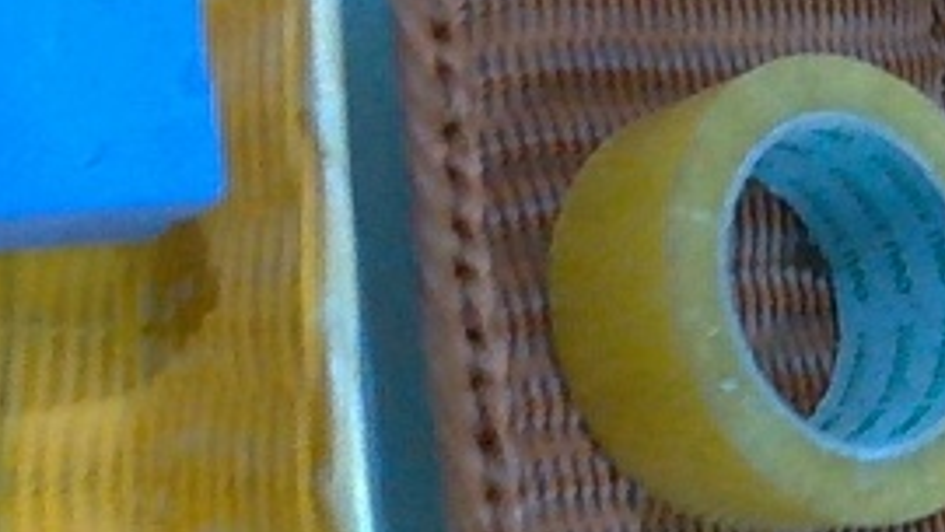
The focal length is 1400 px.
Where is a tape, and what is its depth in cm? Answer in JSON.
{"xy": [897, 204], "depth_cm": 35.5}
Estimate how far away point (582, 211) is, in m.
0.339
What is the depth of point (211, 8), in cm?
30.4
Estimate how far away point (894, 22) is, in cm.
41.7
